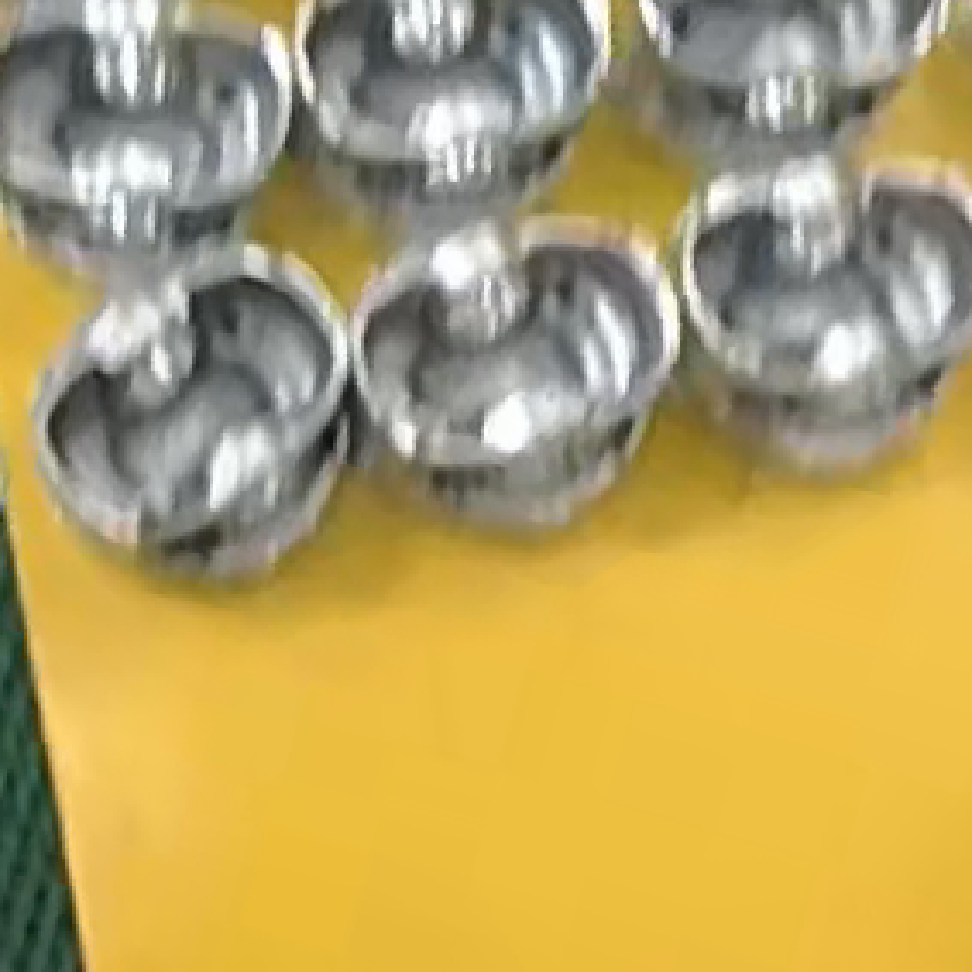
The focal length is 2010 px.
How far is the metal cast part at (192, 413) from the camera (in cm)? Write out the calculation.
Opposite edges: (223, 247), (221, 584)
True size ≈ 8.8 cm
Apparent size = √((223 - 221)² + (584 - 247)²) = 337 px
Distance from the camera = focal length × true size / apparent size = 2010 × 8.8 / 337 = 52.5 cm
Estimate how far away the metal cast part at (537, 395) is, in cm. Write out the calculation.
Opposite edges: (352, 370), (674, 370)
True size ≈ 8.5 cm
Apparent size = 674 - 352 = 322 px
Distance from the camera = focal length × true size / apparent size = 2010 × 8.5 / 322 = 53.1 cm
